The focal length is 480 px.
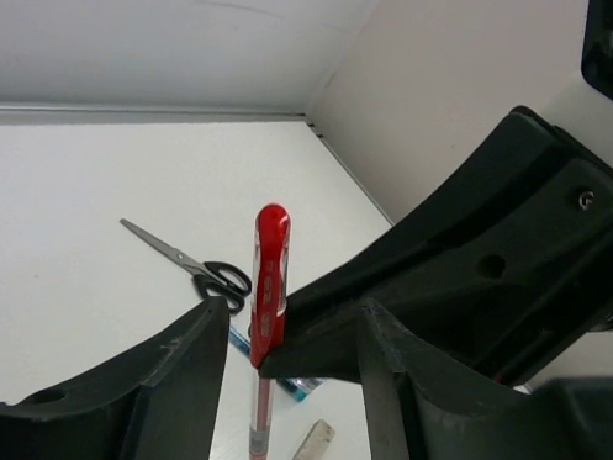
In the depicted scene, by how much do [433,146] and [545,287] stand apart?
0.689 metres

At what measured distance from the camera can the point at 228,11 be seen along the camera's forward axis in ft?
2.196

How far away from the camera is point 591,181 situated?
0.143 metres

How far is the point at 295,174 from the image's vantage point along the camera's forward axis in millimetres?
761

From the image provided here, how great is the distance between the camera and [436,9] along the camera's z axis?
0.783 metres

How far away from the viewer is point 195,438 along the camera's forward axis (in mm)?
103

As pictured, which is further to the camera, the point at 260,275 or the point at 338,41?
the point at 338,41

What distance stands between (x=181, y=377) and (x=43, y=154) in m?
0.490

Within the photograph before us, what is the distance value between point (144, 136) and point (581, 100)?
1.788 feet

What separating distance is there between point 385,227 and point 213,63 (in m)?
0.372

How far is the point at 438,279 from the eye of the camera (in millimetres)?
154

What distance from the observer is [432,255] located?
16.3cm

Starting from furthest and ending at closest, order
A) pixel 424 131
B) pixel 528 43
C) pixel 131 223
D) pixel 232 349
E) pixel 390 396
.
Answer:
pixel 424 131 > pixel 528 43 > pixel 131 223 > pixel 232 349 > pixel 390 396

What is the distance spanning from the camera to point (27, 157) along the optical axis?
490 mm

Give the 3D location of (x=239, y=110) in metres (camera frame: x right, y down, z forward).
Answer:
(-0.114, -0.204, 0.834)

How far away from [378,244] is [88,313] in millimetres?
334

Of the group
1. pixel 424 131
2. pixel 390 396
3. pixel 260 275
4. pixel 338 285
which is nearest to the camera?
pixel 390 396

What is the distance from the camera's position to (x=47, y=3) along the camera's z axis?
1.683 feet

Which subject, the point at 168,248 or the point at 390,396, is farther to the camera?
the point at 168,248

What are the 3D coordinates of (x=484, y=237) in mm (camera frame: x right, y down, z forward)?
(57, 2, 155)

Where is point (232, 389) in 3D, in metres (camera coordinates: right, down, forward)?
(-0.070, 0.150, 0.446)

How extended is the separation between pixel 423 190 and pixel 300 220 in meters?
0.263
